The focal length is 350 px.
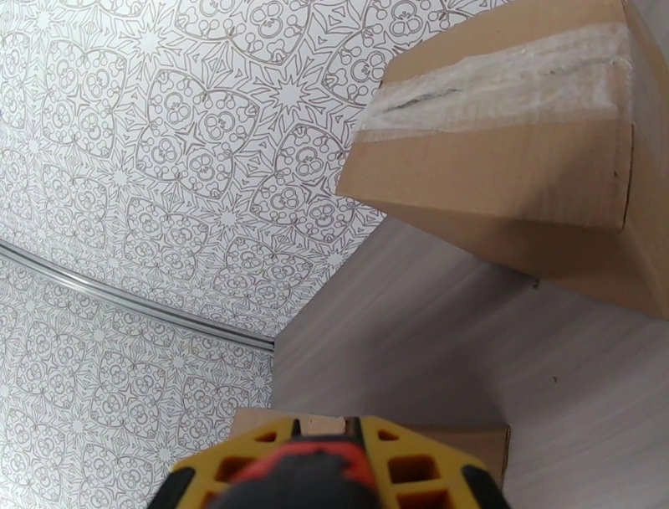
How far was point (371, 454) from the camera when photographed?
0.067m

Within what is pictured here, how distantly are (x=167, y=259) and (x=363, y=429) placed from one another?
2.176ft

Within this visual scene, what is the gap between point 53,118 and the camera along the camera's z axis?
0.394 m

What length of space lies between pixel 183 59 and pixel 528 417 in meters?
0.533

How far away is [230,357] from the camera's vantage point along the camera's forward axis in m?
0.807

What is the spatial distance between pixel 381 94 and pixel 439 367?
263 mm

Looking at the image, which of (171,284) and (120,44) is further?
(171,284)

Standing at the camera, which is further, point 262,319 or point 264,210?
point 262,319

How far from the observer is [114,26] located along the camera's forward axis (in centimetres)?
31.0

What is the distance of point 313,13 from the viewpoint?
0.332 meters

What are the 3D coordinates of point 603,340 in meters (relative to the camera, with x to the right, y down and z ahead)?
(0.194, 0.060, 0.182)

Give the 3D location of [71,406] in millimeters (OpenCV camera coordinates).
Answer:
(-547, 318, 521)

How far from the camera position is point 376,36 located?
352 millimetres

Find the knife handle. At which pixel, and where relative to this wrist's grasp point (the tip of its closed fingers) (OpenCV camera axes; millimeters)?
[310, 470], offset (-6, -8, -32)

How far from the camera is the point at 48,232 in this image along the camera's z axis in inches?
22.82

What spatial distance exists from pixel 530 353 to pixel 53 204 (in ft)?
2.626

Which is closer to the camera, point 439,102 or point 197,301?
point 439,102

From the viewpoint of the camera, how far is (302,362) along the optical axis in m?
0.641
